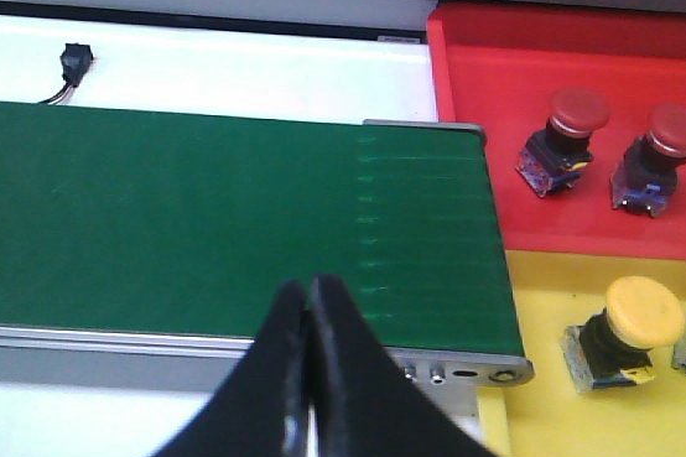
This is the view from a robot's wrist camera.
Does the end effector need a leftward or rightward shift to align with the yellow tray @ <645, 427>? Answer in JSON.
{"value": "right"}
How far the fingers are from the green conveyor belt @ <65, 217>? Answer in centimeters. Answer in JSON.
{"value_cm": 26}
How far should the hand move laterally to line up with the red button @ <582, 109>? Answer in centimeters. Answer in JSON. Use signs: + is left.
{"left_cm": -17}
Lateral offset, tool tip to the yellow button @ <645, 316>? Answer in centimeters. Answer in JSON. Positive means left.
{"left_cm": -16}
What forward distance along the tool axis separates the fingertips from the red button @ <582, 109>? Answer in centimeters. Answer in JSON.
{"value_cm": 28}
would 8cm of forward travel leave the gripper short of the yellow tray
Answer in JSON.
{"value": true}
